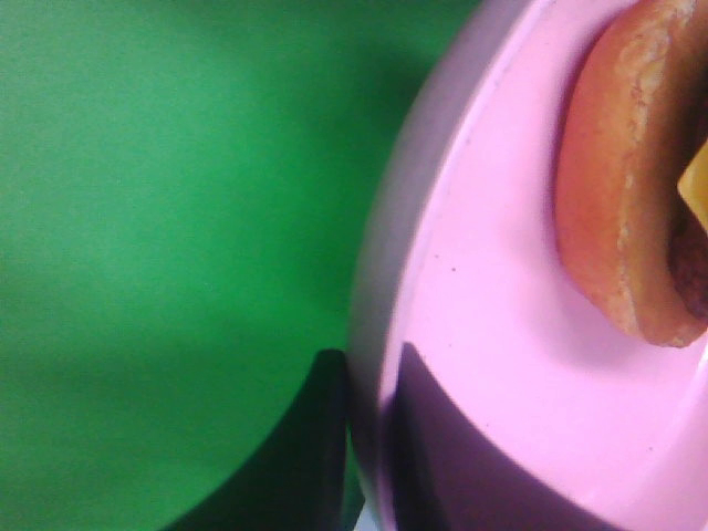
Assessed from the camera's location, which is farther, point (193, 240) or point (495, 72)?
point (193, 240)

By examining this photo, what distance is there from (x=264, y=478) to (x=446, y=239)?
0.251ft

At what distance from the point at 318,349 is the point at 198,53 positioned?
0.417 feet

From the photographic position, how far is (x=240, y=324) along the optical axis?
0.214 metres

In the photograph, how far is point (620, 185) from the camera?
0.140 meters

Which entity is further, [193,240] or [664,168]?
[193,240]

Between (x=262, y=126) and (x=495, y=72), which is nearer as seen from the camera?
(x=495, y=72)

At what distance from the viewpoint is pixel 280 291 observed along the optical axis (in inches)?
8.74

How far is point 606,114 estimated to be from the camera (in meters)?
0.140

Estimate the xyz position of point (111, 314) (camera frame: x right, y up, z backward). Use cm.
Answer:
(-8.0, -2.3, -18.3)

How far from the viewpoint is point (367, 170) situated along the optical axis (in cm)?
23.5

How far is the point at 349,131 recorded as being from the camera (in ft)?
0.740

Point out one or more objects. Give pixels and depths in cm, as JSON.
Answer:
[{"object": "plate", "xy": [498, 332], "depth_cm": 14.9}]

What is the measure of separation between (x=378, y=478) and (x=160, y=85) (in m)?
0.139

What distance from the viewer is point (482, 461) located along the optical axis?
0.255ft

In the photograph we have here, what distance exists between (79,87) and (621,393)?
19.2 centimetres

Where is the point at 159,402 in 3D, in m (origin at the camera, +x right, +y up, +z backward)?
(-0.070, -0.056, -0.201)

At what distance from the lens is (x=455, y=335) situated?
0.139 metres
